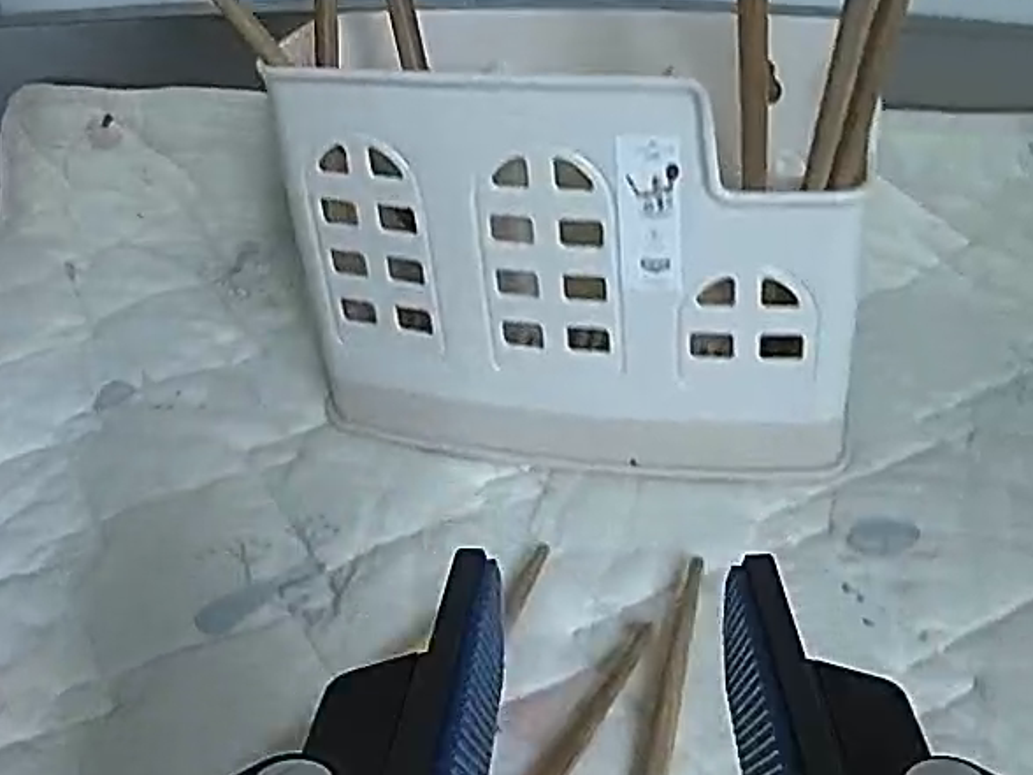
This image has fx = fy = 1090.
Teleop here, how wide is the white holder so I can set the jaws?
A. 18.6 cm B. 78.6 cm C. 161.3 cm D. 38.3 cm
A
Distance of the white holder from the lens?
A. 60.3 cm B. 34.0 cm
B
